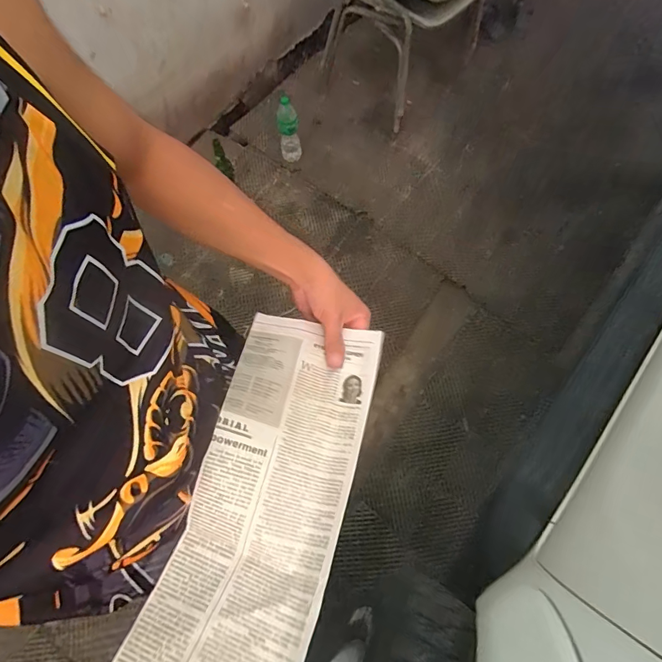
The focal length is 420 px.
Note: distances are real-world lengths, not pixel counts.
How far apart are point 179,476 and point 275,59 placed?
6.063 ft

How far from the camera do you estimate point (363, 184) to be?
1.66 m

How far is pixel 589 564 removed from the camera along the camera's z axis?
1.08 metres

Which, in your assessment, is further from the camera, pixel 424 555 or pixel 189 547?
pixel 424 555

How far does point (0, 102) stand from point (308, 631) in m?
0.42

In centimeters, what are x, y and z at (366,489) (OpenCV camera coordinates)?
(10.8, 48.9, 128.3)

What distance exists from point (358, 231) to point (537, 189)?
2.380 ft

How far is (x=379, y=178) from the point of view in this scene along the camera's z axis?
5.465ft

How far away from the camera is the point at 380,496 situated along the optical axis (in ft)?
4.17

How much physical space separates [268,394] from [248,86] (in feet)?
5.77

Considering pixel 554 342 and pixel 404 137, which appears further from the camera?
pixel 404 137

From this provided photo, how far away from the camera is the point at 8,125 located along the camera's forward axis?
0.20 metres

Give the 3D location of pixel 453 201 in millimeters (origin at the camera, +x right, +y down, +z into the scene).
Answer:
(485, -512, 1646)

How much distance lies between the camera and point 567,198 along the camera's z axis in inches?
63.15

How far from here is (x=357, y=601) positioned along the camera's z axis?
1.02 meters

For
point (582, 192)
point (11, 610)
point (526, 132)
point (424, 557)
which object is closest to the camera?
point (11, 610)

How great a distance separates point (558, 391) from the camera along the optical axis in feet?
4.34

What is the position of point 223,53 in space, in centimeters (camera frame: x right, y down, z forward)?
(-41.0, -106.2, 159.1)

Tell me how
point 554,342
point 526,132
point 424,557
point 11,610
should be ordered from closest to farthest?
point 11,610 < point 424,557 < point 554,342 < point 526,132

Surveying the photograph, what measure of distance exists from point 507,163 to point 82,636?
83.29 inches

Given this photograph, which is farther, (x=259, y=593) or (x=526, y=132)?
(x=526, y=132)

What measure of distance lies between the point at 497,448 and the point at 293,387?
3.431ft

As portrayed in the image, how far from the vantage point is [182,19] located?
4.328 feet
